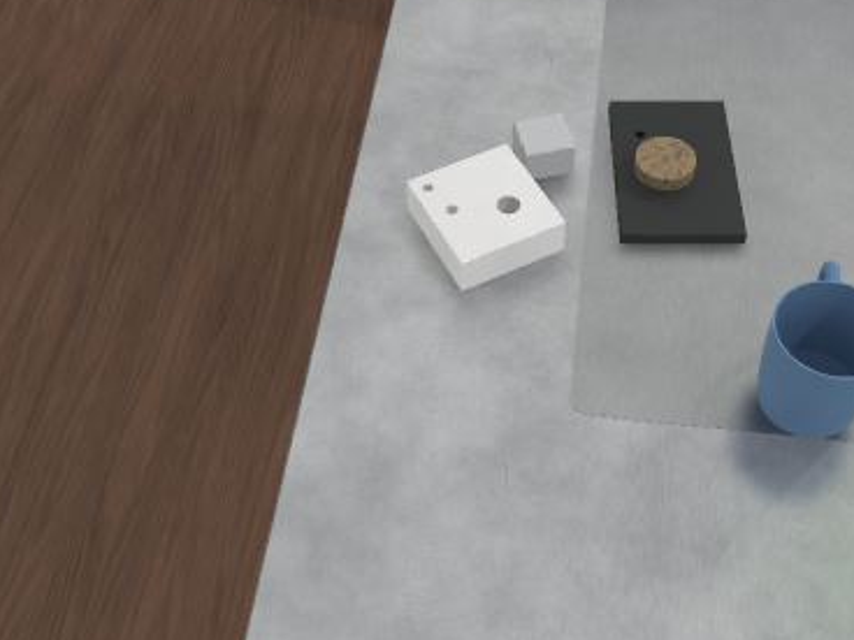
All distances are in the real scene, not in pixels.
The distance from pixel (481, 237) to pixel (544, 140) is 0.107 m.
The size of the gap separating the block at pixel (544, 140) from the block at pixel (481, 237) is 0.008 m.
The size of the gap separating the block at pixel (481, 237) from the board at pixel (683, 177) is 0.041 m.
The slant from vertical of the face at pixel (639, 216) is 90°.
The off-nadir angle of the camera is 37°.
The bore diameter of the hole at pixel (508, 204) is 0.017 m.
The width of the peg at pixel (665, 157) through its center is 0.045 m.
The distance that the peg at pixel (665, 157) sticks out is 0.011 m.
